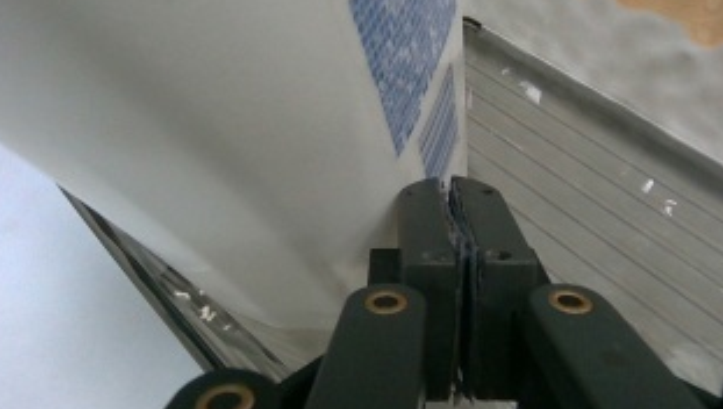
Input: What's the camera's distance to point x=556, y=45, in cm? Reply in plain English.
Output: Point x=556, y=45 is at a depth of 18.8 centimetres.
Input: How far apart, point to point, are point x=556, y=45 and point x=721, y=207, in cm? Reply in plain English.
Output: A straight line from point x=556, y=45 to point x=721, y=207 would be 8.2 centimetres long.
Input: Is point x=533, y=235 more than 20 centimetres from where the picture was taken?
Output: no
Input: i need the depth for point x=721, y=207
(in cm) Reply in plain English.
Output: The camera depth at point x=721, y=207 is 15.8 centimetres.
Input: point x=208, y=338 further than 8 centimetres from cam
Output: yes
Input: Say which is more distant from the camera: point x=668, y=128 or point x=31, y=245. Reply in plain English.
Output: Seen from the camera, of point x=668, y=128 and point x=31, y=245 the further one is point x=31, y=245.
